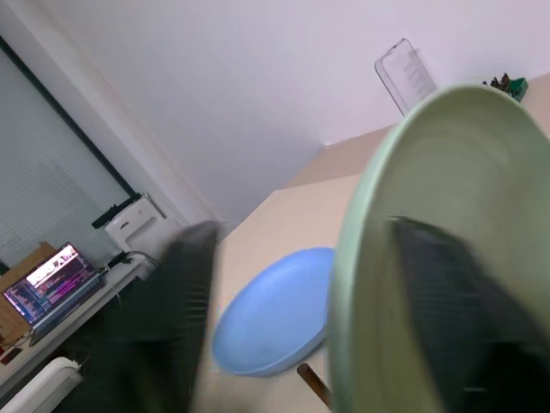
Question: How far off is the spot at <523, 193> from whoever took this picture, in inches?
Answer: 6.3 in, roughly.

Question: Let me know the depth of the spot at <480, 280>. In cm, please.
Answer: It's 7.3 cm away.

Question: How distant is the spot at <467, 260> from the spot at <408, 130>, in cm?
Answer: approx 5.3 cm

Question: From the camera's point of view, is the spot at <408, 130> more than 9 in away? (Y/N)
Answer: N

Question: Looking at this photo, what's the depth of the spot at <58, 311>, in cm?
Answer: It's about 149.2 cm away.

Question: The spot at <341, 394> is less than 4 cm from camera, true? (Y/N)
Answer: N

